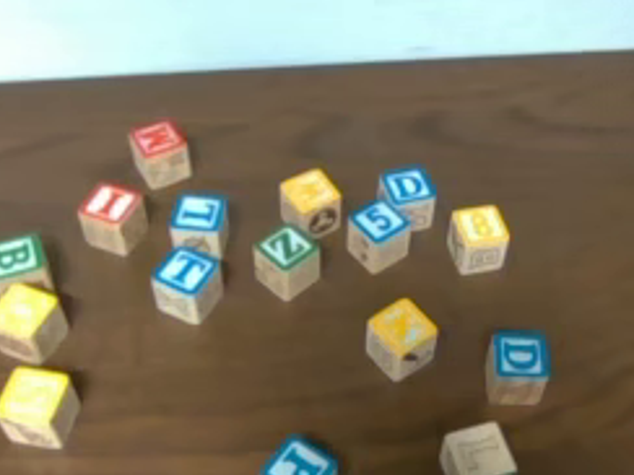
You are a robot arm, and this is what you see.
Input: will need to grip the blue-faced cube at [188, 281], how wide is it
(Unit: cm) Tell me briefly.
Output: Measured across, the blue-faced cube at [188, 281] comes to 3.9 centimetres.
